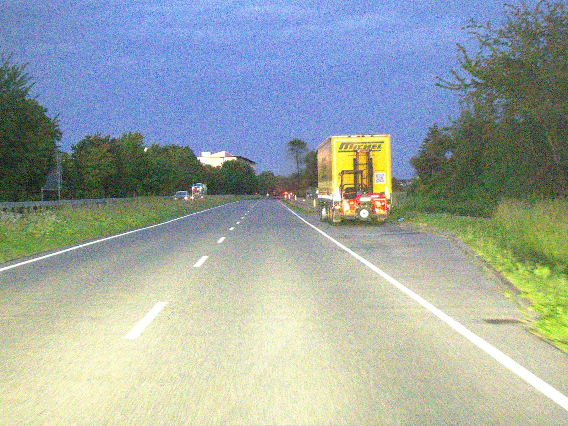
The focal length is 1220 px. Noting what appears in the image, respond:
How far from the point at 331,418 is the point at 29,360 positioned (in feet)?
12.2

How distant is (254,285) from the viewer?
19.9 metres

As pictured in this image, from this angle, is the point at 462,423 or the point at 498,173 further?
the point at 498,173

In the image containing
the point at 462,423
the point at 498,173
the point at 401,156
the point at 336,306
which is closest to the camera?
the point at 462,423

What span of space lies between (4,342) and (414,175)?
135ft

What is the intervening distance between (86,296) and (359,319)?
469cm

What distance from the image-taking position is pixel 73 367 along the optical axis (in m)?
10.6

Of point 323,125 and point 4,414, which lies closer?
point 4,414

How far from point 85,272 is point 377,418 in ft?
49.1

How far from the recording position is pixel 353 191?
52.7 meters

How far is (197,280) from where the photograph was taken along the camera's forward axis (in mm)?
20889

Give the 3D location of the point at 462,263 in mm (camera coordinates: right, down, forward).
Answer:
(3739, 1053, 25516)

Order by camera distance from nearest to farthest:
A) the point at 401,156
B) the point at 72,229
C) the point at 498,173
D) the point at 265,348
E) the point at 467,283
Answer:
the point at 265,348
the point at 467,283
the point at 72,229
the point at 401,156
the point at 498,173

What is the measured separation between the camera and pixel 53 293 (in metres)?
18.0

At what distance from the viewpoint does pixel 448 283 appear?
789 inches

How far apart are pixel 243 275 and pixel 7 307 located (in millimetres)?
6917

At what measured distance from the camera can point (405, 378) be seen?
32.9ft

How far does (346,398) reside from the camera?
904 cm

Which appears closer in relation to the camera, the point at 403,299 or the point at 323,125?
the point at 403,299

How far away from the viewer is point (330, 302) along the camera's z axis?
16860 millimetres

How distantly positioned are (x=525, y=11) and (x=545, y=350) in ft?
160

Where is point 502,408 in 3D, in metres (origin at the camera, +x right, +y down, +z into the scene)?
(1.56, 1.39, 8.69)

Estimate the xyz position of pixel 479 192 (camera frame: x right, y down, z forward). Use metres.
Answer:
(12.60, -1.30, 78.46)
